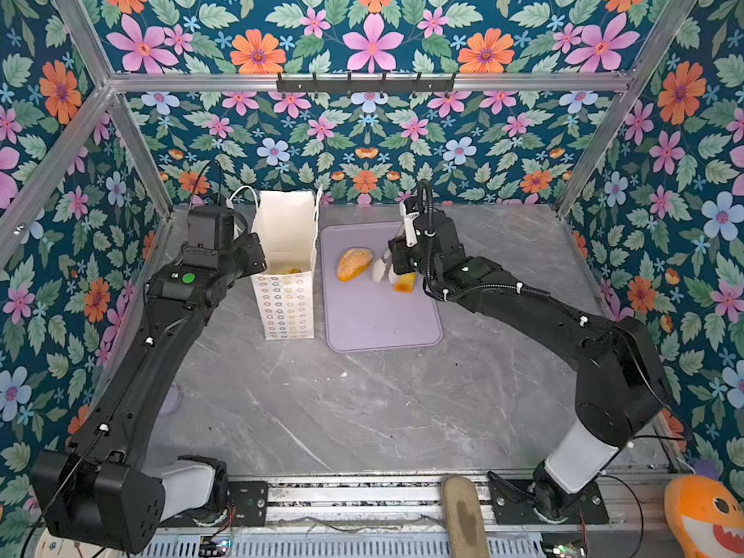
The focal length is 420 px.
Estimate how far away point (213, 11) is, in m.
0.839
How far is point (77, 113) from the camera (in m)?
0.867
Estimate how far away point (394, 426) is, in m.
0.848
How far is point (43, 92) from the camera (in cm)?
78.4
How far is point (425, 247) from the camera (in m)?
0.692
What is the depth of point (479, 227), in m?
1.189
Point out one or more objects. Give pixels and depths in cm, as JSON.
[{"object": "oval brown bread roll", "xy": [352, 262], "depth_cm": 104.1}, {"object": "wooden brush handle", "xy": [467, 538], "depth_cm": 69.1}, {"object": "orange shark plush toy", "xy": [708, 520], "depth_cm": 66.8}, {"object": "aluminium base rail", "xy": [357, 521], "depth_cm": 74.3}, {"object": "purple flat lid", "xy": [173, 400], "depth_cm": 86.0}, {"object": "black hook rail", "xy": [314, 85], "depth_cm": 93.7}]
